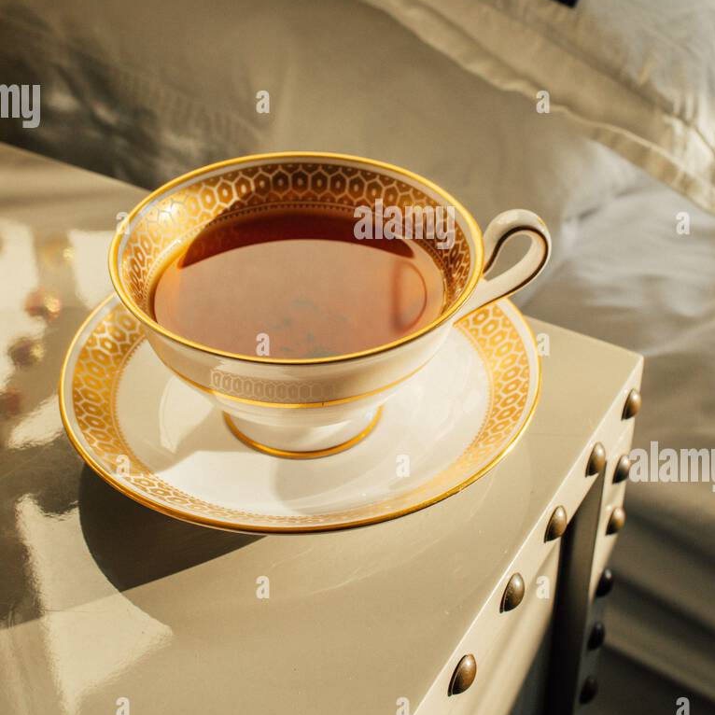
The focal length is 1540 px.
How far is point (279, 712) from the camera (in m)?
0.404
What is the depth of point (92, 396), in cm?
45.5
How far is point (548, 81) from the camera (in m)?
0.599
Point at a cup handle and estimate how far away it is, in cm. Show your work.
Location: (518, 270)
Opposite edges: (458, 318), (536, 214)
Apparent size = √((536 - 458)² + (318 - 214)²) = 130 px
True size ≈ 3.8 cm
Distance from the camera = focal length × true size / apparent size = 1540 × 3.8 / 130 = 45.0 cm
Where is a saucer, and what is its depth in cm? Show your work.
Location: (282, 490)
Opposite edges: (72, 436), (527, 424)
Apparent size = √((527 - 72)² + (436 - 424)²) = 455 px
True size ≈ 13.3 cm
Distance from the camera = focal length × true size / apparent size = 1540 × 13.3 / 455 = 45.0 cm
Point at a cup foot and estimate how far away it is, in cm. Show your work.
Location: (301, 453)
Opposite edges: (236, 438), (370, 431)
Apparent size = √((370 - 236)² + (438 - 431)²) = 134 px
True size ≈ 3.9 cm
Distance from the camera = focal length × true size / apparent size = 1540 × 3.9 / 134 = 44.8 cm
